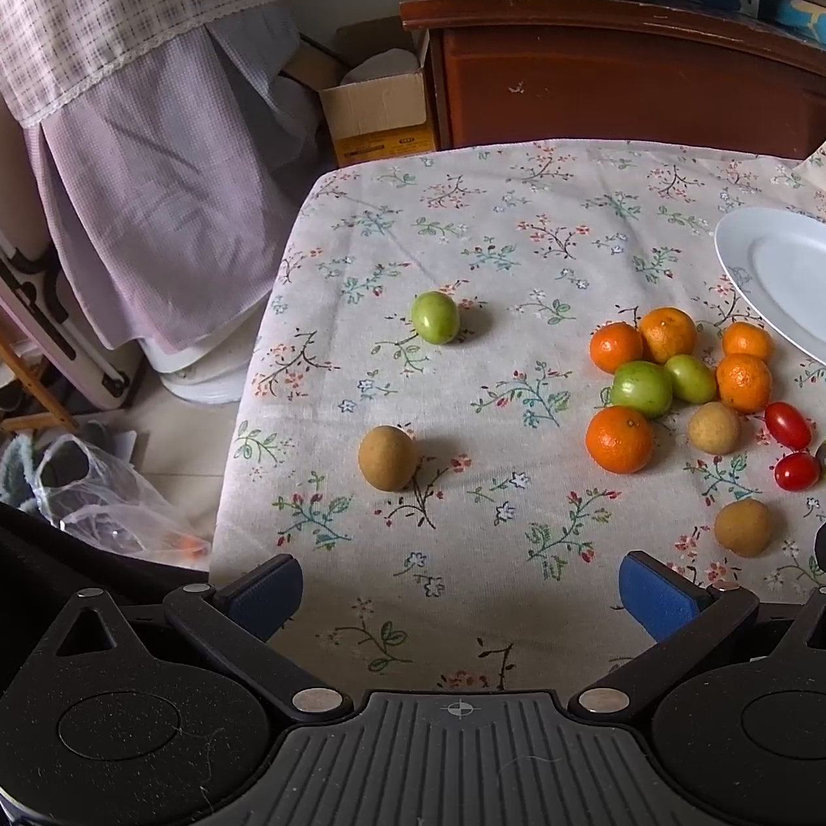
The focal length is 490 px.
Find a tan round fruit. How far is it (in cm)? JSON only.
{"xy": [386, 450], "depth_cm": 21.9}
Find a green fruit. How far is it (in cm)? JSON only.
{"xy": [641, 385], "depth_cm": 23.0}
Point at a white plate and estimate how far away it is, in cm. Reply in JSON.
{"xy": [812, 281], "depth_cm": 29.8}
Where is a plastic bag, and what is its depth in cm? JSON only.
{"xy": [109, 488], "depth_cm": 47.2}
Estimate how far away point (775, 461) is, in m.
0.224
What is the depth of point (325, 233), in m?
0.358
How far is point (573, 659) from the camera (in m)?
0.184
